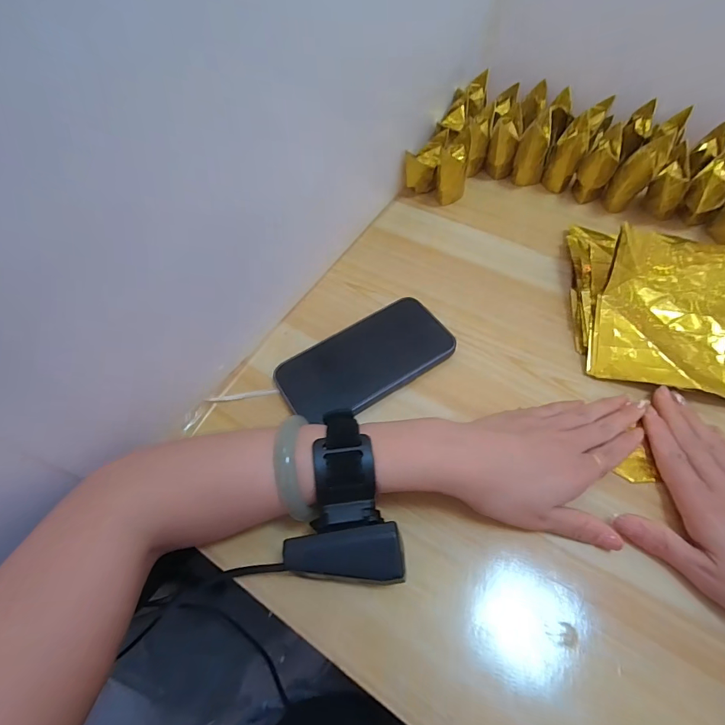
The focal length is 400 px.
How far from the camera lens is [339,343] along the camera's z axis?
348mm

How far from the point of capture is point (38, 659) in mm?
151

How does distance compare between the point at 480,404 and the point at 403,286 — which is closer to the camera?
the point at 480,404

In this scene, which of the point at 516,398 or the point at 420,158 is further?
the point at 420,158

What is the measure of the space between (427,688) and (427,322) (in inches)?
9.97

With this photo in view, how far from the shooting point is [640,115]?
43.5cm

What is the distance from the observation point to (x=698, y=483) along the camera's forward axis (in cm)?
25.9

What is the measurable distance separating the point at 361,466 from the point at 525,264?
0.942ft

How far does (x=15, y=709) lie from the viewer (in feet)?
0.46

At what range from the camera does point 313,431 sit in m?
0.25

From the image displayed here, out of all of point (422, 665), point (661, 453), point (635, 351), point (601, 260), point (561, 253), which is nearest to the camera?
point (422, 665)

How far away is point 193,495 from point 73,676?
9.6 cm

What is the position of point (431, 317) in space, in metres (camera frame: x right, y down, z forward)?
(0.061, -0.040, 0.350)

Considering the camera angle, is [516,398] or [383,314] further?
[383,314]

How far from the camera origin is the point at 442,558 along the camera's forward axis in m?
0.26

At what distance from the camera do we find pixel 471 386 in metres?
0.33

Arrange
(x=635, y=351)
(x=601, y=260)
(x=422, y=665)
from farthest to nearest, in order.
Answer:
(x=601, y=260) → (x=635, y=351) → (x=422, y=665)

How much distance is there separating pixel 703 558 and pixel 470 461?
5.67 inches

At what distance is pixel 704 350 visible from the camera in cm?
31.1

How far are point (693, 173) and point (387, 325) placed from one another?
0.35m

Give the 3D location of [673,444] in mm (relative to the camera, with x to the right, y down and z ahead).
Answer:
(218, 58, 278)

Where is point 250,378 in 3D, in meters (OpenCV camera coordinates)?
(-0.096, 0.014, 0.339)

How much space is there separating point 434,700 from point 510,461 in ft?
0.45
